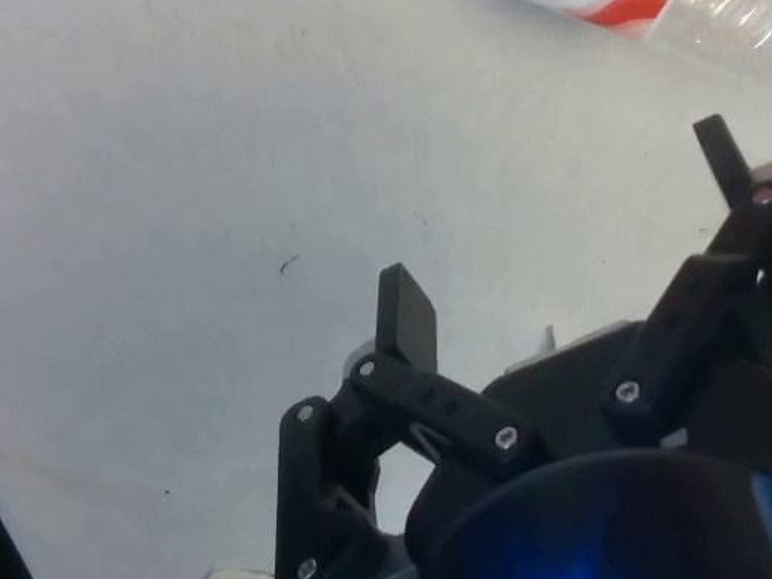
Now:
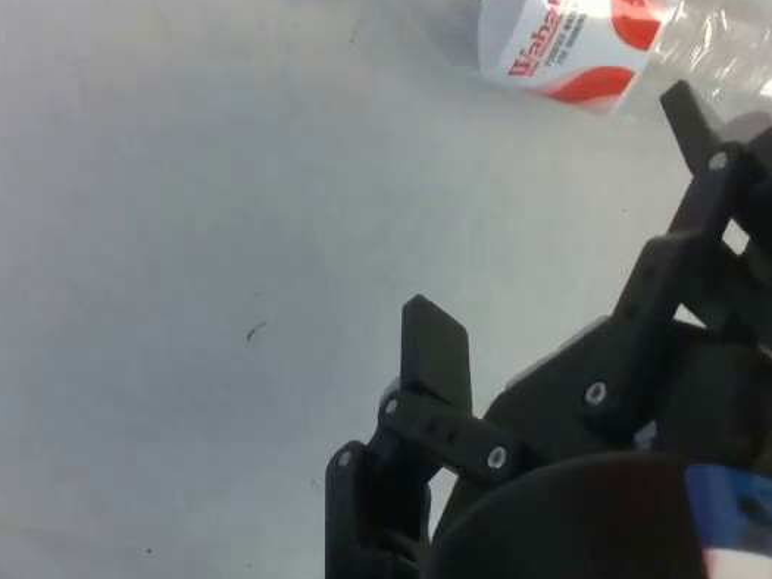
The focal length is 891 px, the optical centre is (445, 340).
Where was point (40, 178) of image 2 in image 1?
[92, 99]
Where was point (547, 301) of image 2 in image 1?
[567, 245]
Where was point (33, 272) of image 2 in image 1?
[76, 196]
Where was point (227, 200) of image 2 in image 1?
[268, 129]
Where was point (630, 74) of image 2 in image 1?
out of view
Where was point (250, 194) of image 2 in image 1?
[291, 124]
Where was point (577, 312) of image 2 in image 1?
[595, 257]
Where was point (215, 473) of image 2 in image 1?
[236, 413]
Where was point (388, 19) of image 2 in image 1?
out of view
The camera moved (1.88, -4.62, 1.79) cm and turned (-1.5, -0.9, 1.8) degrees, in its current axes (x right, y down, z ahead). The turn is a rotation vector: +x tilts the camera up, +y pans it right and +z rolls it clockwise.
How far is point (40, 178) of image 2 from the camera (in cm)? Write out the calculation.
Match in image 1: (92, 99)
Lens distortion: small
Corrected for the turn = (92, 99) rotated by (1.5, 0.9, -1.8) degrees = (98, 86)
Shift in y = 86 − 178 = -92 px
Pixels from centre = 86 − 340 = -254 px
Depth = (focal length × move down − pixels from centre × move ahead) / shift = (891 × (-4.62) − (-254) × 1.79) / (-92) = (-4116.42 − (-454.66)) / (-92) = -3661.76 / (-92) = 39.8 cm
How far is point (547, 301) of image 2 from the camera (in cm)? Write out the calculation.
Match in image 1: (567, 245)
Lens distortion: small
Corrected for the turn = (567, 245) rotated by (1.5, 0.9, -1.8) degrees = (578, 217)
Shift in y = 217 − 301 = -84 px
Pixels from centre = 217 − 340 = -123 px
Depth = (focal length × move down − pixels from centre × move ahead) / shift = (891 × (-4.62) − (-123) × 1.79) / (-84) = (-4116.42 − (-220.17)) / (-84) = -3896.25 / (-84) = 46.4 cm
